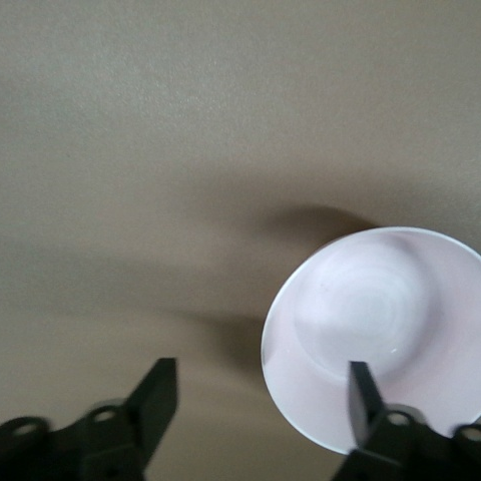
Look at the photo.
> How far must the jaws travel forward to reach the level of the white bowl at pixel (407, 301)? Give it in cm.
Around 5.8 cm
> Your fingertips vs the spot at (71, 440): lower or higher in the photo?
Higher
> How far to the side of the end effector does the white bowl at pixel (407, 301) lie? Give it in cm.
Right: 7.8 cm
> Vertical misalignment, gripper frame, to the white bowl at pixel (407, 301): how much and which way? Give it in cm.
Up: 2.5 cm
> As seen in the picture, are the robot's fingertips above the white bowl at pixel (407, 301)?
No
